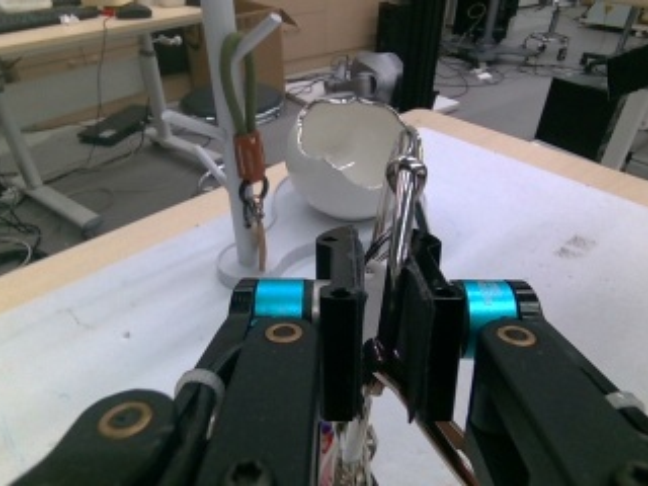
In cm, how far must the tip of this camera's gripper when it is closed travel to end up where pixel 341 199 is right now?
29.5

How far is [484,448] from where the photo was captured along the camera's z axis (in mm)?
72

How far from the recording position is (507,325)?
0.072m

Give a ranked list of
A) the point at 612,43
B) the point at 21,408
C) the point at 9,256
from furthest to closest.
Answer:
1. the point at 612,43
2. the point at 9,256
3. the point at 21,408

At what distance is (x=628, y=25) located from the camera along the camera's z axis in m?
3.266

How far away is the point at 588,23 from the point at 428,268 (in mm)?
5059

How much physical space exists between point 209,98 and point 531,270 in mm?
1183

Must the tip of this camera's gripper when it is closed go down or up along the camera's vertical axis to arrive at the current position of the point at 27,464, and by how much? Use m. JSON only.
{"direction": "down", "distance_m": 0.125}

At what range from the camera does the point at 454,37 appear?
11.377 feet

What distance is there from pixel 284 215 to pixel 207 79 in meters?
2.177

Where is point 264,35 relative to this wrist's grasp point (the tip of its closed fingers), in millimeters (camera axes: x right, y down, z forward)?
(-48, -132, 150)

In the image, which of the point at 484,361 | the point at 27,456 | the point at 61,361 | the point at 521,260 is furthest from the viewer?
the point at 521,260

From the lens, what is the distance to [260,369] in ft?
0.203

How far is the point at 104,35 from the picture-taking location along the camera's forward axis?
1.246m

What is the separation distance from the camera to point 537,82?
2.969 metres

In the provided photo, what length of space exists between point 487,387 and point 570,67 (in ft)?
12.874

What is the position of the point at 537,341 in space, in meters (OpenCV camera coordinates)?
(0.033, 0.015, 0.068)

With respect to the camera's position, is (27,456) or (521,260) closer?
(27,456)

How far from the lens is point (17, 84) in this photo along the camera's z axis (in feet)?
4.981

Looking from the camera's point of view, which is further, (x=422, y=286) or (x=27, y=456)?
(x=27, y=456)

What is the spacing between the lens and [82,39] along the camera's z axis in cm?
120.6

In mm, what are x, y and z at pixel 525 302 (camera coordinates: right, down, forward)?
(38, 11, 81)

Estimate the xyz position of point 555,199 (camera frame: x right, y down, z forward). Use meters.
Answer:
(0.274, -0.051, 0.512)

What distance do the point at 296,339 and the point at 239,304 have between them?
0.021 meters

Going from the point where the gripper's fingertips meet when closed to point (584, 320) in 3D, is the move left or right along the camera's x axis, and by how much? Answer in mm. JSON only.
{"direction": "right", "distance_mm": 203}

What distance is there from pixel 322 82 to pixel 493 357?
2.935 meters

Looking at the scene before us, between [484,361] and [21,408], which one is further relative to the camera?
[21,408]
